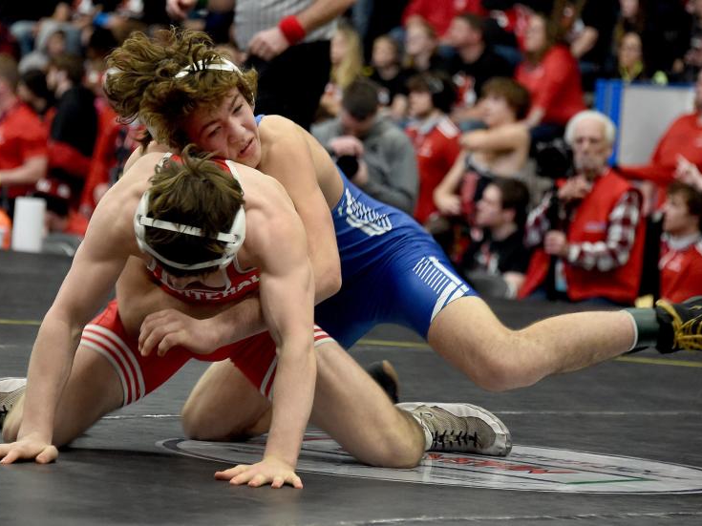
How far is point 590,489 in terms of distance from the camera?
6.11 metres

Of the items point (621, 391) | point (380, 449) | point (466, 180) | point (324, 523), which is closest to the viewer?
point (324, 523)

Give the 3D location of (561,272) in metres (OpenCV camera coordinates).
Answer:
(1.09, 0.05, 15.35)

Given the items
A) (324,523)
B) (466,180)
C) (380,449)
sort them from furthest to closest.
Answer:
(466,180)
(380,449)
(324,523)

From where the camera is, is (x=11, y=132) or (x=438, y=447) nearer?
(x=438, y=447)

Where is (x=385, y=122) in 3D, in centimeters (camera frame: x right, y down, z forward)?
(18, -74, 1553)

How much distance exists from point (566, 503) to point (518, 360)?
1.45 metres

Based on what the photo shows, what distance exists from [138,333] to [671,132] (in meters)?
9.78

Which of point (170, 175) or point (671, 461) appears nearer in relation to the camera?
point (170, 175)

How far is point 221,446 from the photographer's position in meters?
6.86

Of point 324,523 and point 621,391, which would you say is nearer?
point 324,523

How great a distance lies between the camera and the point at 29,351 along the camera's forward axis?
9651 mm

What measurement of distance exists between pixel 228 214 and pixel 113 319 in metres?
0.93

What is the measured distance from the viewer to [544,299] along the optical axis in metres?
15.4

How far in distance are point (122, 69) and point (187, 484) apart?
125cm

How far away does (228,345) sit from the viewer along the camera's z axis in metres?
6.22

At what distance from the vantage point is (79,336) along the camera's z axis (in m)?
6.09

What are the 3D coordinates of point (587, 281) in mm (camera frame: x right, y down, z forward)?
(1185, 91, 14748)

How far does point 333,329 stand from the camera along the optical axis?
25.3ft

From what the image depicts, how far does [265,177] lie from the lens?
20.1 feet

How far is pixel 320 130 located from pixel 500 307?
7.35ft

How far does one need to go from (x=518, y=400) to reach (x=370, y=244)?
160 centimetres

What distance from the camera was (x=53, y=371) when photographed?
598 centimetres
